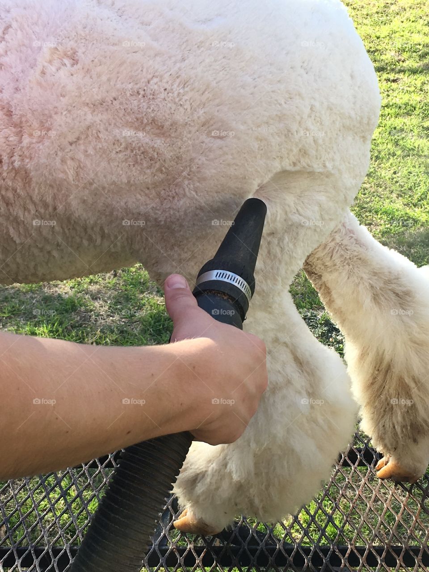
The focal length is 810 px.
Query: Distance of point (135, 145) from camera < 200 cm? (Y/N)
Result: Y
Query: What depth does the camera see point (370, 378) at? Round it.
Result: Point (370, 378) has a depth from the camera of 137 cm.
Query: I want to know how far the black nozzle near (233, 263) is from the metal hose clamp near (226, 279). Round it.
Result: The 3D distance between the black nozzle near (233, 263) and the metal hose clamp near (226, 279) comes to 3 cm.
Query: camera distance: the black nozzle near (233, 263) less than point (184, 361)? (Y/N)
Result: N
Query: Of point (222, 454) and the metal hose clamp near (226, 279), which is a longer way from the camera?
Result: Comparing the metal hose clamp near (226, 279) and point (222, 454), the more distant object is point (222, 454).
